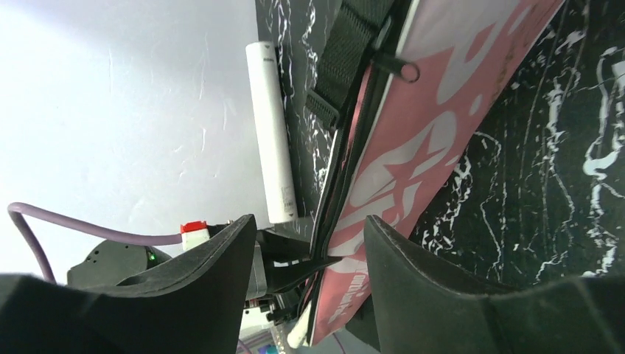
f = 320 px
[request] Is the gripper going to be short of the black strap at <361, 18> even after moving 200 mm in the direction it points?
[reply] No
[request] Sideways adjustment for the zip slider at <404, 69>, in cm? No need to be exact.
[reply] About 5 cm to the right.
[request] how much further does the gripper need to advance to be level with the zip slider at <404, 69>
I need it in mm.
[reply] Approximately 83 mm.
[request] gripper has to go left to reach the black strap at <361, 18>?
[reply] No
